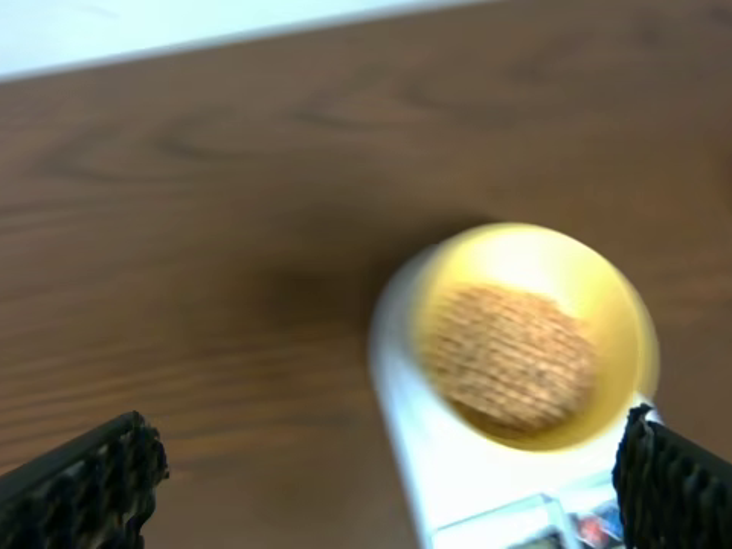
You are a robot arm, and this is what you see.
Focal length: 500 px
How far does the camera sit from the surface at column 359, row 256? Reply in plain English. Its depth is about 35.0 centimeters.
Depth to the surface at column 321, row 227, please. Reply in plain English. Estimated at 35.9 centimeters.
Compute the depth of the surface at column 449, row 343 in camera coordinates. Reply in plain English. 27.1 centimeters from the camera.
